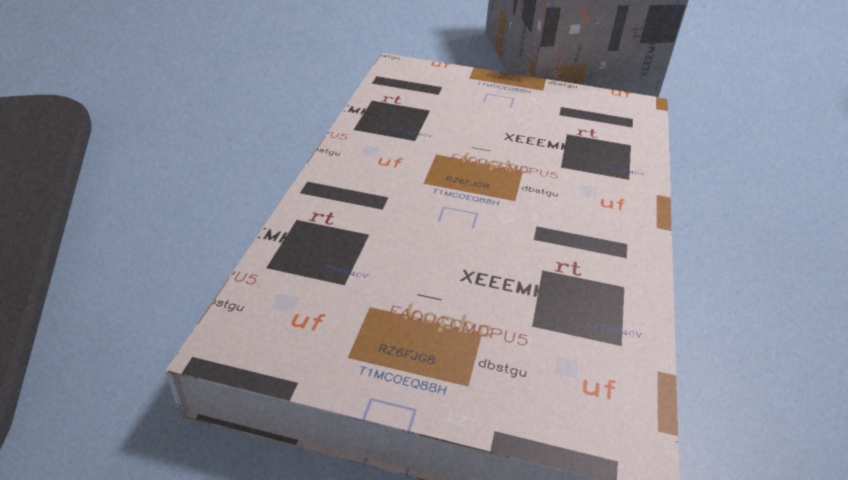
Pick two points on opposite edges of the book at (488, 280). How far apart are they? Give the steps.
True size ≈ 14.7 cm
Edge pixels: (253, 242), (673, 310)
Apparent size = √((673 − 253)² + (310 − 242)²) = 425 px
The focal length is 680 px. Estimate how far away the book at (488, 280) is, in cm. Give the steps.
Distance = focal length × true size / apparent size = 680 × 14.7 / 425 = 23.5 cm
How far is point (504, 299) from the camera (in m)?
0.226
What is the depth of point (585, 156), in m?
0.292
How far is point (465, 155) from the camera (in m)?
0.289
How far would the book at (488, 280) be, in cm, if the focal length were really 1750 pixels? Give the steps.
Distance = focal length × true size / apparent size = 1750 × 14.7 / 425 = 60.5 cm
